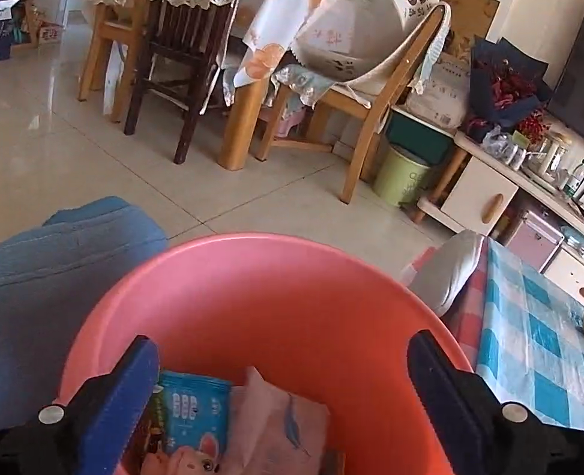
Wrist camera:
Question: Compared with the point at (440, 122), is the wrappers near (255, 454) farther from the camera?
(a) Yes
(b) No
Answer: (b) No

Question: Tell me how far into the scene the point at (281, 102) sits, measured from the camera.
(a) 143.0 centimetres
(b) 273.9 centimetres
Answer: (a) 143.0 centimetres

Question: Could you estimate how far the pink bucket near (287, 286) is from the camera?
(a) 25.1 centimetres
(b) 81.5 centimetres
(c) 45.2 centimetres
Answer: (a) 25.1 centimetres

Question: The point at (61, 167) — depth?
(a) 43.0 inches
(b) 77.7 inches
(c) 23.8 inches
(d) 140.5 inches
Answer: (a) 43.0 inches

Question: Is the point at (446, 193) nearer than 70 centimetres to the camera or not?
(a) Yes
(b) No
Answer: (b) No

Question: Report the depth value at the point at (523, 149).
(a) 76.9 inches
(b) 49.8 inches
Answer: (b) 49.8 inches

